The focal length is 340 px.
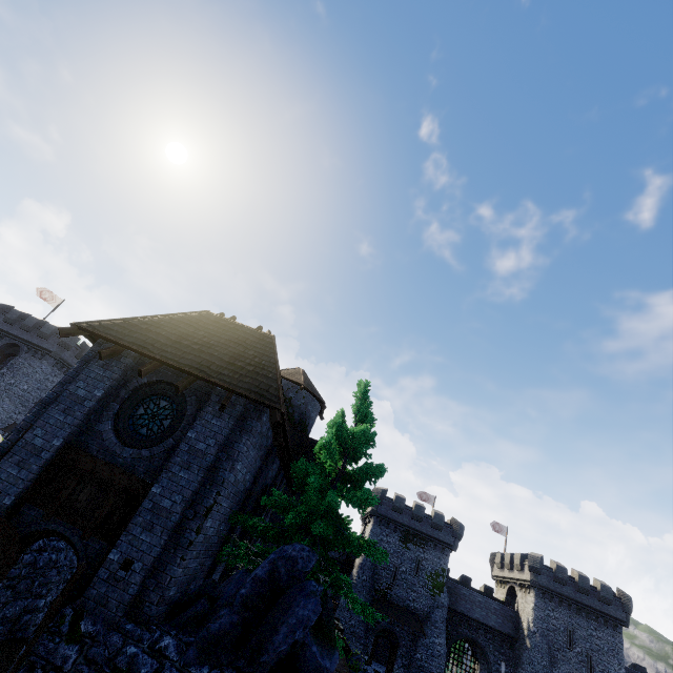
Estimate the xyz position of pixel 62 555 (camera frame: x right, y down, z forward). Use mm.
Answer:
(-8166, 6536, 10031)

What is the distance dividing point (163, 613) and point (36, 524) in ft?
12.4

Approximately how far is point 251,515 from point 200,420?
12.4 feet

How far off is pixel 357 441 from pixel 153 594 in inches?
281

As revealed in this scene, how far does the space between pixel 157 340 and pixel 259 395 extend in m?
4.05

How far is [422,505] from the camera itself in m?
42.7

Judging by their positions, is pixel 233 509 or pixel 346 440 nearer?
pixel 233 509

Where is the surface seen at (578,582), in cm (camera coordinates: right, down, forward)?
(2816, 2853, 3909)

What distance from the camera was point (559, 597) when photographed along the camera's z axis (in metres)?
38.8

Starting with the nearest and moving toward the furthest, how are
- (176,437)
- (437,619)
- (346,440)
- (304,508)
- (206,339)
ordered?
1. (176,437)
2. (304,508)
3. (206,339)
4. (346,440)
5. (437,619)

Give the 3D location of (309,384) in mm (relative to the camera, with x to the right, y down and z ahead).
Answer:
(-2005, 3577, 25156)

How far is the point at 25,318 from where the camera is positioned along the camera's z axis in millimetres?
41125

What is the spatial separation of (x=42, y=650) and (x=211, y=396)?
19.0 ft

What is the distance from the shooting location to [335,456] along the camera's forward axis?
11.9 m

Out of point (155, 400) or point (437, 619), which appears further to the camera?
point (437, 619)

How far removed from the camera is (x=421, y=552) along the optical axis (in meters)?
40.4

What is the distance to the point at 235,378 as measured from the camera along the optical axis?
10.2m

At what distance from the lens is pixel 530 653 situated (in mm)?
36250

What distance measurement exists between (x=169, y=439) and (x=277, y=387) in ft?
10.6

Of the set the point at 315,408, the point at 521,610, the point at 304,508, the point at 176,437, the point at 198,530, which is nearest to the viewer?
the point at 198,530

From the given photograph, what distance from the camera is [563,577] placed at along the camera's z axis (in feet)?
129

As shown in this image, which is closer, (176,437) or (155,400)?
(176,437)

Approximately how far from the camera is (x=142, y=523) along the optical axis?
8.00 m
